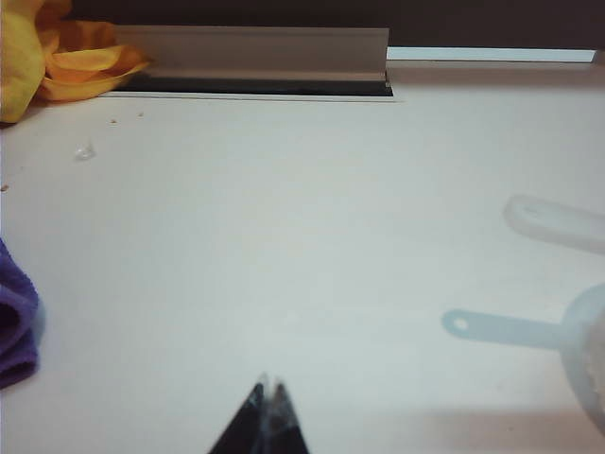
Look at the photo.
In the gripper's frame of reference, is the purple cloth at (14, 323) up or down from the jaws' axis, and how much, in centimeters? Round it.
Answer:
8 centimeters down
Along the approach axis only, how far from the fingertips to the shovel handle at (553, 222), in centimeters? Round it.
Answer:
roughly 23 centimeters
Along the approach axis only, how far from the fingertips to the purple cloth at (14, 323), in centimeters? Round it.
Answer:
roughly 11 centimeters
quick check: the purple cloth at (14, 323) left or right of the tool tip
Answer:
left
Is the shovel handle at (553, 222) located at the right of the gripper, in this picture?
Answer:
yes
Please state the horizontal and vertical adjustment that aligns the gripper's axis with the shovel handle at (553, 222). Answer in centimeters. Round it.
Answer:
19 centimeters to the right, then 8 centimeters down
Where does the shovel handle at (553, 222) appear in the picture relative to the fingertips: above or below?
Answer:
above
